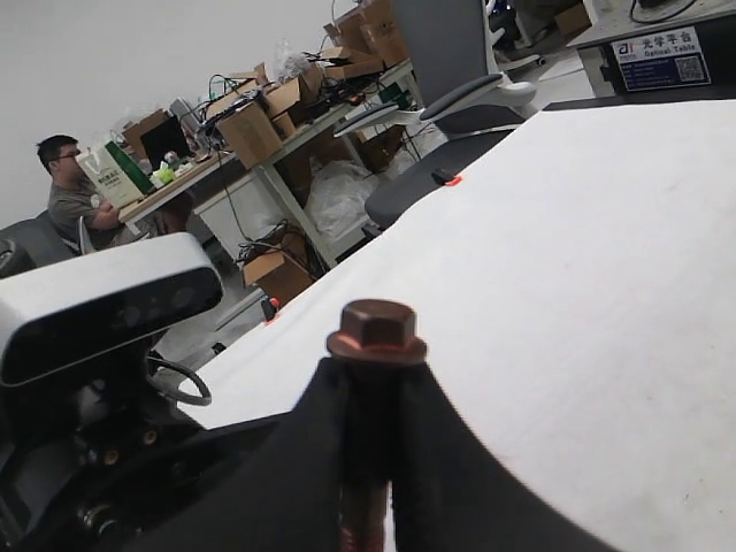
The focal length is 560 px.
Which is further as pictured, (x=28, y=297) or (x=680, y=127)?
(x=680, y=127)

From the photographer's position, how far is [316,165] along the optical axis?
2590 millimetres

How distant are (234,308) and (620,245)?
2.397 metres

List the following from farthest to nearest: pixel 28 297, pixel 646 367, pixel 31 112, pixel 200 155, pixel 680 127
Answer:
pixel 31 112, pixel 200 155, pixel 680 127, pixel 646 367, pixel 28 297

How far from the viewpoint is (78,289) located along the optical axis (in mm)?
158

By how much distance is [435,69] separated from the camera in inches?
64.67

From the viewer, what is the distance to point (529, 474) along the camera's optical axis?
0.301 metres

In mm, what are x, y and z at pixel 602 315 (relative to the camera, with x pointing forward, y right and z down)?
(377, 150, 42)

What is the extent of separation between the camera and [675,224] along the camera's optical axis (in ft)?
1.348

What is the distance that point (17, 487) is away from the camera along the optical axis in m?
0.172

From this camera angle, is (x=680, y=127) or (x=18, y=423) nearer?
(x=18, y=423)

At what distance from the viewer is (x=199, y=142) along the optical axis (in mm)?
2669

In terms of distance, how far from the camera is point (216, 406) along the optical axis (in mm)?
548

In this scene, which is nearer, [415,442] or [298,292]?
[415,442]

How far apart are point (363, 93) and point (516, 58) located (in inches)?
78.26

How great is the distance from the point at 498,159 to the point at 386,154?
181.3 centimetres

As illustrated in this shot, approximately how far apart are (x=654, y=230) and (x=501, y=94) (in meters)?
1.132

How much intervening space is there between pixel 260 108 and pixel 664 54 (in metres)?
1.585

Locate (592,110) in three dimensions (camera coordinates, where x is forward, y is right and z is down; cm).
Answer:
(67.5, 25.8, -16.9)

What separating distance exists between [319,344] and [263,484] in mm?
470

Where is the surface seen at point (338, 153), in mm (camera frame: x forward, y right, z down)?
(2594, -172, -457)

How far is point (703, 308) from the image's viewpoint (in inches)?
12.98

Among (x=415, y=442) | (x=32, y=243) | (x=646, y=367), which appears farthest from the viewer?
(x=32, y=243)
